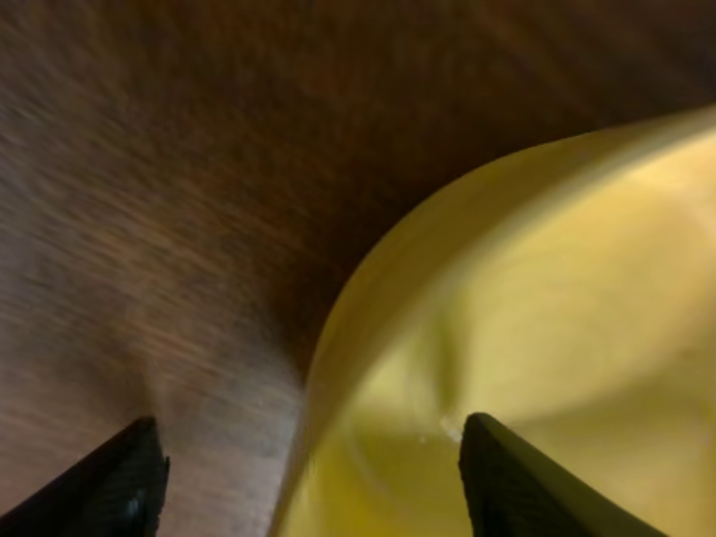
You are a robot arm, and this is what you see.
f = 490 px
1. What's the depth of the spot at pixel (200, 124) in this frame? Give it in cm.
The depth is 7.8 centimeters.
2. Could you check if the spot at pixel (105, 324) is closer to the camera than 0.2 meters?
Yes
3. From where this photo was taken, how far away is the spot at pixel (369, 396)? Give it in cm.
About 10.0 centimeters from the camera.
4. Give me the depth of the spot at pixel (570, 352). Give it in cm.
Its depth is about 11.2 centimeters.
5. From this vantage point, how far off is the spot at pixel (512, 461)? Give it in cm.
The spot at pixel (512, 461) sits about 7.5 centimeters away.
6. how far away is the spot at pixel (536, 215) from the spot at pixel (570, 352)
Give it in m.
Roughly 0.037 meters in a straight line.
